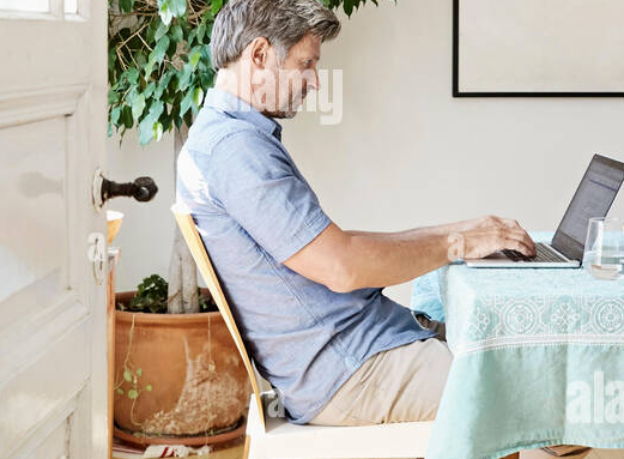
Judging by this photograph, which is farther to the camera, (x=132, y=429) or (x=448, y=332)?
(x=132, y=429)

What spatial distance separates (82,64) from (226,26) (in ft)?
3.75

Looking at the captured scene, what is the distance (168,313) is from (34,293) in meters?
2.58

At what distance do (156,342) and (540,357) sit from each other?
1743mm

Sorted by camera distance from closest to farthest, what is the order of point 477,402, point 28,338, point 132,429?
point 28,338 → point 477,402 → point 132,429

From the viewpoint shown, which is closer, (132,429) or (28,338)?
(28,338)

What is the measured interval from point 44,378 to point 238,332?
4.01 ft

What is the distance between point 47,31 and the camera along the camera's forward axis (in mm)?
1247

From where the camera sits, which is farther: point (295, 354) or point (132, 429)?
point (132, 429)

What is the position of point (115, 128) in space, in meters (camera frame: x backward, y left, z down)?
(-3.82, 0.63, -0.32)

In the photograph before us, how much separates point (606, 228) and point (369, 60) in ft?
6.47

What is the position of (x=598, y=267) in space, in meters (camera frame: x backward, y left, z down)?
(-2.31, -0.54, 0.07)

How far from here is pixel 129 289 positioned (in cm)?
432

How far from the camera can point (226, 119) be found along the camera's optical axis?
94.8 inches

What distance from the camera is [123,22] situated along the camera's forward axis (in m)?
3.78

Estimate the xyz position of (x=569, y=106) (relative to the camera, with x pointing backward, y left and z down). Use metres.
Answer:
(-4.21, -0.89, -0.43)

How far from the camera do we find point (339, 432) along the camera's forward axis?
239 centimetres

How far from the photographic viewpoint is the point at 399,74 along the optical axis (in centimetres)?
416

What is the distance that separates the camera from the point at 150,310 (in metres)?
3.85

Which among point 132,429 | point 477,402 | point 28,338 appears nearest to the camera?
point 28,338

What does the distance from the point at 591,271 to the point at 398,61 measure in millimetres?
1947

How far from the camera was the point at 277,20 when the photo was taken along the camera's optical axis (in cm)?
246

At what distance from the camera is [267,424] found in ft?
8.01
